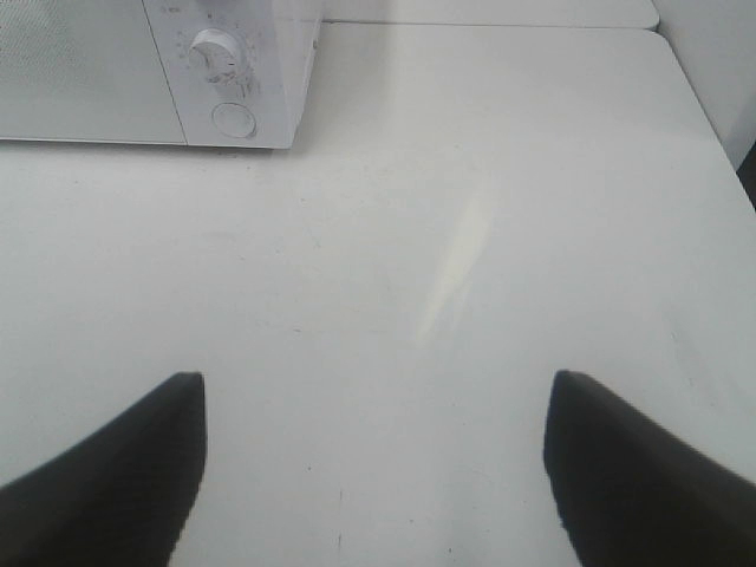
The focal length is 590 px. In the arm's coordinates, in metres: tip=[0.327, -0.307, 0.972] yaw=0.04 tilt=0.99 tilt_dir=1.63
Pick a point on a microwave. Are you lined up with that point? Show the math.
Microwave: at (126, 71)
Going straight down, the gripper lands: below the image
Offset right in the image ~ -0.193 m
Offset up in the image ~ 0.347 m
Image right, in the arm's axes = (cos(yaw), sin(yaw)) = (cos(0.04), sin(0.04)) = (0.999, 0.040)
Image up, in the arm's axes = (-sin(yaw), cos(yaw)) = (-0.040, 0.999)
Move = offset right * image right + offset up * image up = -0.193 * (0.999, 0.040) + 0.347 * (-0.040, 0.999) = (-0.207, 0.339) m
Target = tip + move = (0.327, -0.307) + (-0.207, 0.339) = (0.120, 0.032) m
Length of the move = sqrt((-0.207)**2 + 0.339**2) = 0.397 m
Lined up (within 0.02 m)? 0.397 >= 0.02, so no
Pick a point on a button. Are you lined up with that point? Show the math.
Button: at (234, 121)
Going straight down, the gripper lands: below the image
Offset right in the image ~ -0.117 m
Offset up in the image ~ 0.339 m
Image right, in the arm's axes = (cos(yaw), sin(yaw)) = (cos(0.04), sin(0.04)) = (0.999, 0.040)
Image up, in the arm's axes = (-sin(yaw), cos(yaw)) = (-0.040, 0.999)
Move = offset right * image right + offset up * image up = -0.117 * (0.999, 0.040) + 0.339 * (-0.040, 0.999) = (-0.130, 0.334) m
Target = tip + move = (0.327, -0.307) + (-0.130, 0.334) = (0.197, 0.027) m
Length of the move = sqrt((-0.130)**2 + 0.334**2) = 0.358 m
Lined up (within 0.02 m)? 0.358 >= 0.02, so no
